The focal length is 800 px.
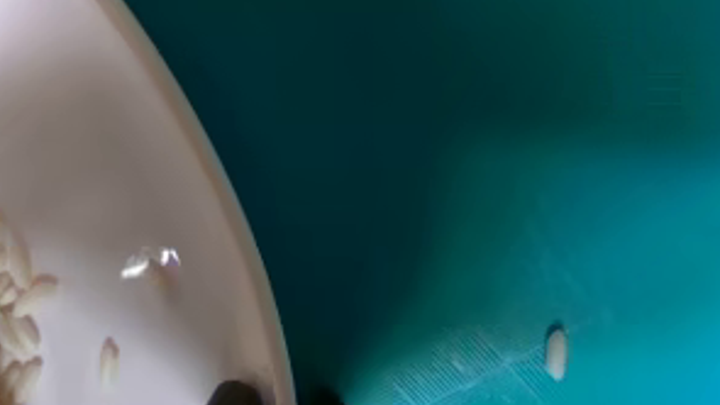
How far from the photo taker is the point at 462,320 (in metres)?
0.09

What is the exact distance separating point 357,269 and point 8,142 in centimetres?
4.0

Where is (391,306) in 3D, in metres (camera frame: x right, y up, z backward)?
(0.003, -0.012, -0.093)

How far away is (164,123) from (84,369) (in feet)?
0.11

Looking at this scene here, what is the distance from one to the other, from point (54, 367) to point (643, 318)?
0.218 ft

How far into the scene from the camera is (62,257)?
0.08 m

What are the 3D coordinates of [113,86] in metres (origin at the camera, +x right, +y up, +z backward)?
(-0.024, 0.011, -0.075)

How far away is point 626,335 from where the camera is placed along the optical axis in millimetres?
94

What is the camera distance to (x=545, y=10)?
7.6 cm

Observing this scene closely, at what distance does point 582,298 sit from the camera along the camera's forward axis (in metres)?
0.09

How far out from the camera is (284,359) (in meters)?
0.09

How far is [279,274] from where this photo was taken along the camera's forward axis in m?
0.09

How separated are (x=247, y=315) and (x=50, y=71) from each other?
3.3 centimetres

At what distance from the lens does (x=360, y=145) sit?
8.3 centimetres

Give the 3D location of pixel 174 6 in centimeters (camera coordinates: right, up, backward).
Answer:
(-1.8, 1.9, -7.6)

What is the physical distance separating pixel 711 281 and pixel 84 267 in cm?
6.8

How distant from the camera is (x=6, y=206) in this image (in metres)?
0.08

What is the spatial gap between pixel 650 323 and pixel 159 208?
0.06 metres
